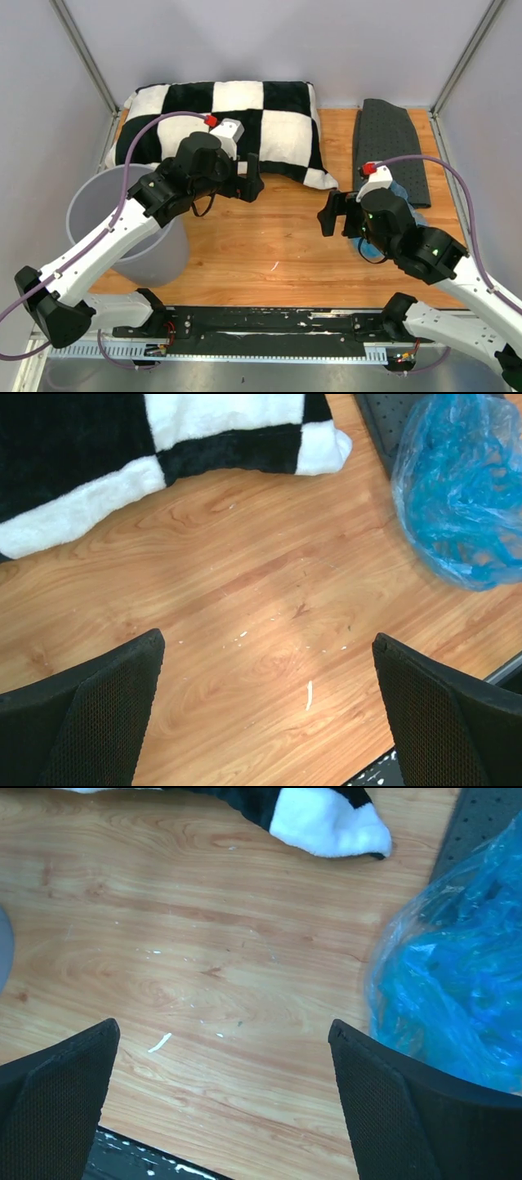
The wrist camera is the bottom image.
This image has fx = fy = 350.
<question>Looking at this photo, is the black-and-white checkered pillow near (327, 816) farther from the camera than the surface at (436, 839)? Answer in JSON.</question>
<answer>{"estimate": false}</answer>
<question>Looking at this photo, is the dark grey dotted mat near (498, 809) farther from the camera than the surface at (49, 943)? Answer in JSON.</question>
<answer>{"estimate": false}</answer>
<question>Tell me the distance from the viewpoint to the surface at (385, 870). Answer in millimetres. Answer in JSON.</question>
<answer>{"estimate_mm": 377}</answer>
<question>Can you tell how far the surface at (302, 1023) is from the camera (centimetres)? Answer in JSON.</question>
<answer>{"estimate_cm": 36.9}</answer>
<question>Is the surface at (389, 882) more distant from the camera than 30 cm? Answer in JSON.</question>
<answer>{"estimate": true}</answer>
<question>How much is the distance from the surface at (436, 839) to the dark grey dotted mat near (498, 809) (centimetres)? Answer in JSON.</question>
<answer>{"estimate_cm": 5.3}</answer>
